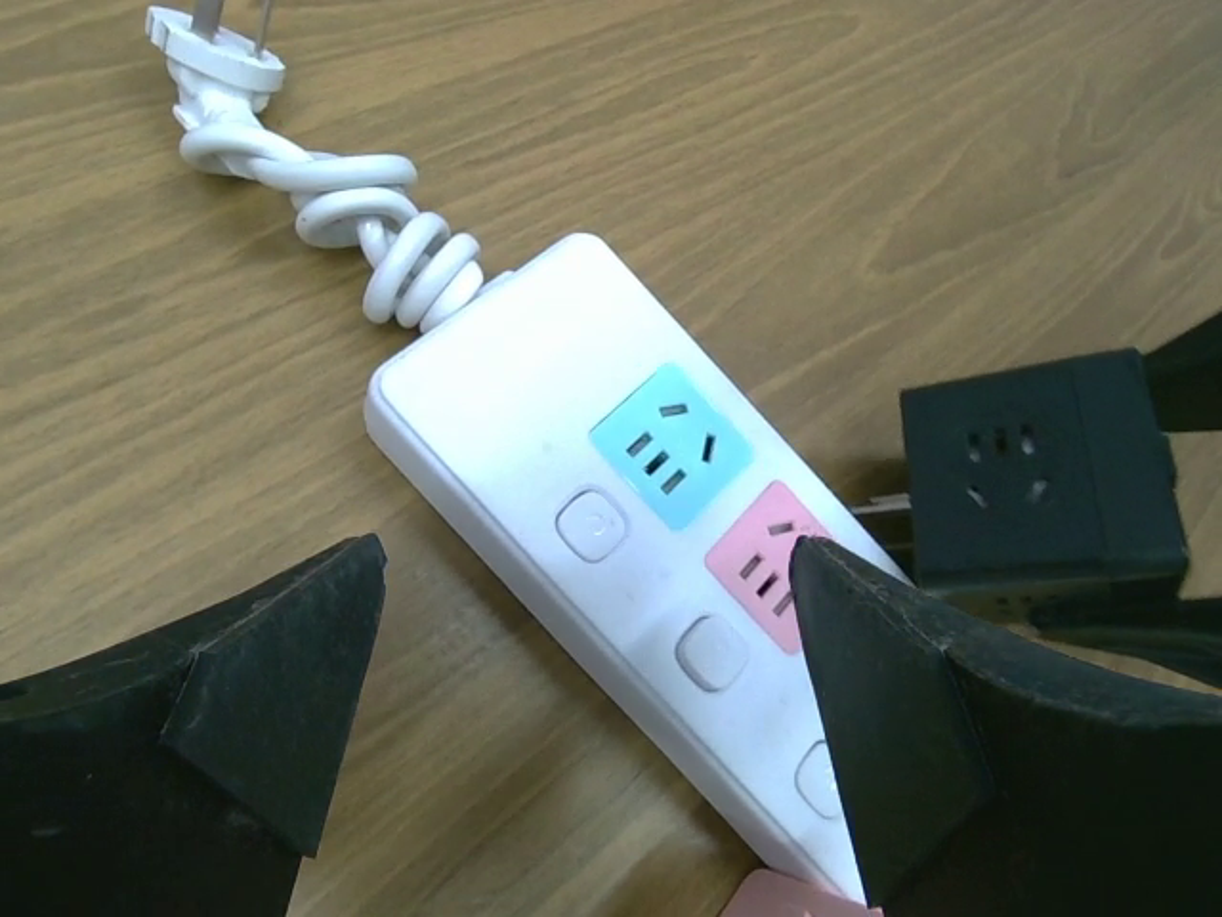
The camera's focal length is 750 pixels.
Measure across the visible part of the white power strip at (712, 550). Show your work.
Physical span ≈ 8.0 cm
Opposite edges: (583, 669), (807, 464)
Apparent span = √((807 − 583)² + (669 − 464)²) = 304 px
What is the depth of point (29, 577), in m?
0.16
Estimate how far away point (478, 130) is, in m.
0.23
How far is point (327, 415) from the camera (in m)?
0.19
